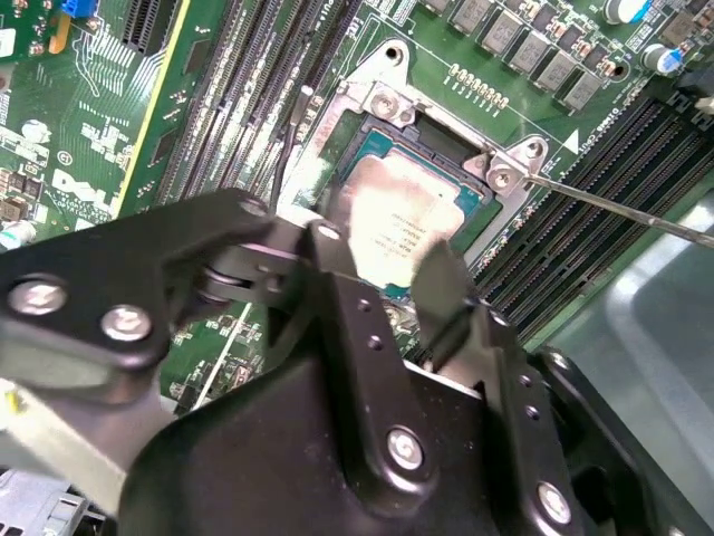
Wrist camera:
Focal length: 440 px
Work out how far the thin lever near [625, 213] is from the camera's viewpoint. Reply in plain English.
The range from the camera to the thin lever near [625, 213] is 109 mm.

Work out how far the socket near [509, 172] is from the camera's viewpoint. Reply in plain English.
The range from the camera to the socket near [509, 172] is 147 mm.

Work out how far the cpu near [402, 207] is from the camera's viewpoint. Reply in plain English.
The range from the camera to the cpu near [402, 207] is 153 mm.

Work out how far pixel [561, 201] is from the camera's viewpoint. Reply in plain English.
The range from the camera to pixel [561, 201] is 157 mm.

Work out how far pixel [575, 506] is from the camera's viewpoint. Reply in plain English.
The range from the camera to pixel [575, 506] is 68 mm.

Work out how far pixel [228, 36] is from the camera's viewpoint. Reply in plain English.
The range from the camera to pixel [228, 36] is 132 mm.

